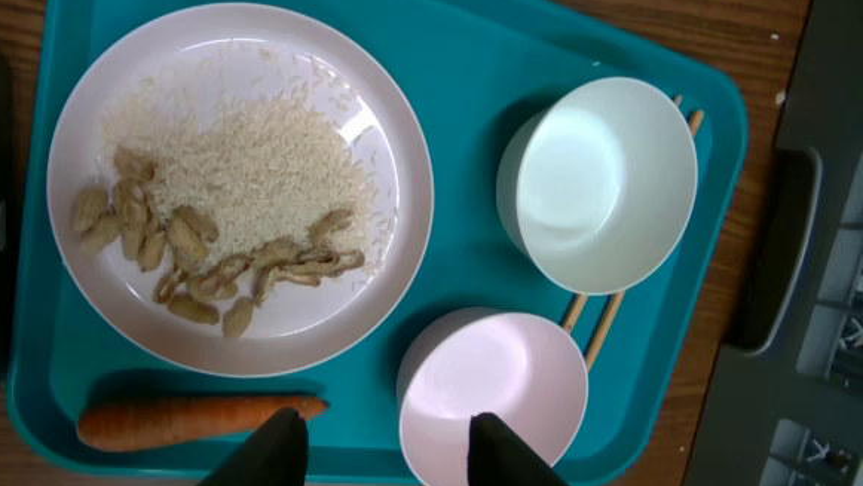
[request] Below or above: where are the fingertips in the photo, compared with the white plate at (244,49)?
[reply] Below.
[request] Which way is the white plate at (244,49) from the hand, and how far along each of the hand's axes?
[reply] 7.1 centimeters to the left, 6.2 centimeters up, 18.6 centimeters forward.
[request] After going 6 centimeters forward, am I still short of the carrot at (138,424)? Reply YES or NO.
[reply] YES.
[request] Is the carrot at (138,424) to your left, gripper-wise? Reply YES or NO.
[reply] YES.
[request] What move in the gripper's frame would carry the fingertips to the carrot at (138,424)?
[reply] 12.9 centimeters to the left, 11.2 centimeters down, 11.4 centimeters forward.
